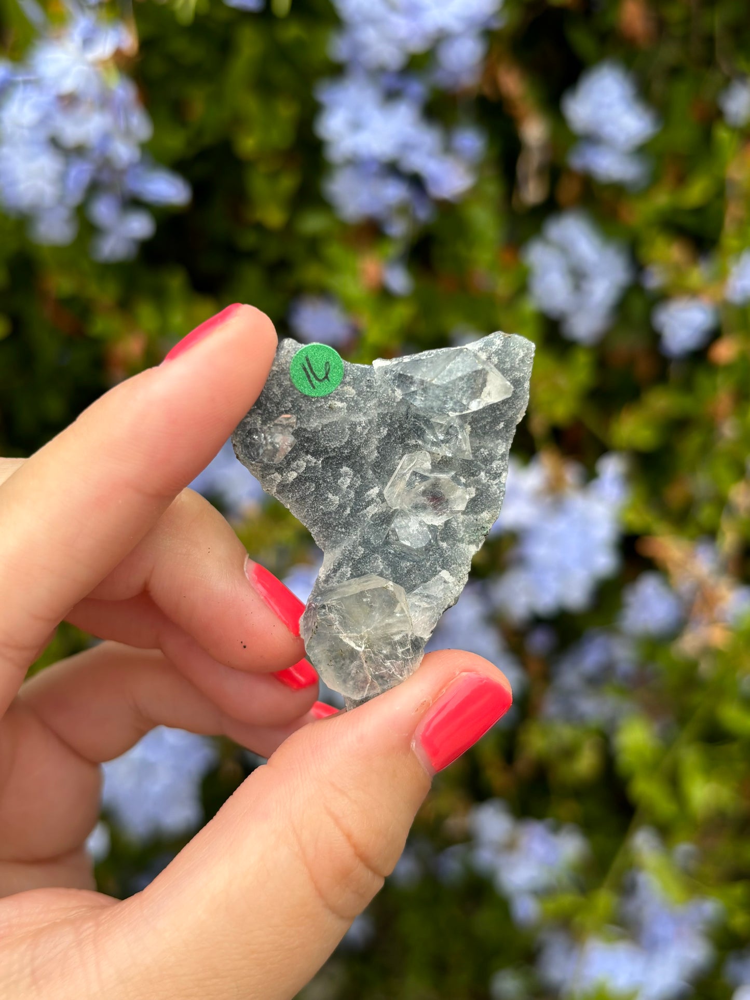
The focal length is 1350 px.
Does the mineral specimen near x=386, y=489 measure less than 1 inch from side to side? No
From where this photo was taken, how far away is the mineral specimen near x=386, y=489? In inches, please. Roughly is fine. 8 inches
